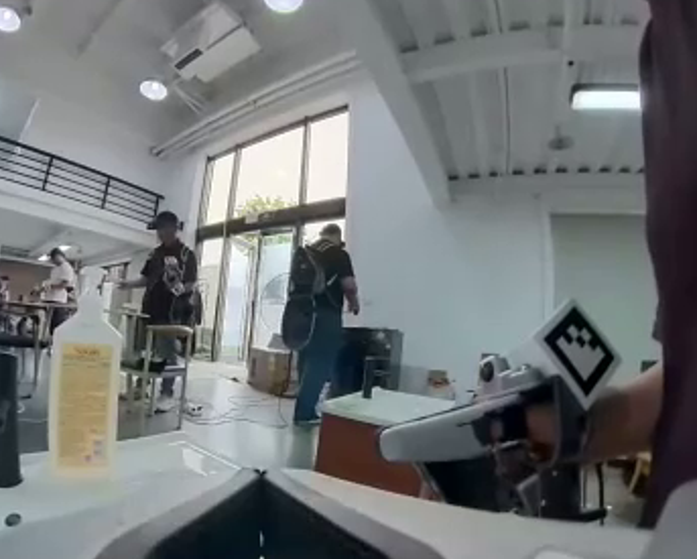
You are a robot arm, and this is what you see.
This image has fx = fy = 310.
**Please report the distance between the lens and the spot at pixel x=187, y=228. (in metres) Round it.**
5.6 meters

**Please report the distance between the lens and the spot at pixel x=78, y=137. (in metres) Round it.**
4.3 meters

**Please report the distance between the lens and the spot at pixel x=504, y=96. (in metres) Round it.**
2.3 meters

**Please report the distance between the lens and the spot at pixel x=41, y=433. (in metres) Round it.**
1.0 meters

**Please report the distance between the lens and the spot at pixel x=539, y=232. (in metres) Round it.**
3.4 meters

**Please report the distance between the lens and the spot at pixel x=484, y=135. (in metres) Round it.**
2.9 meters

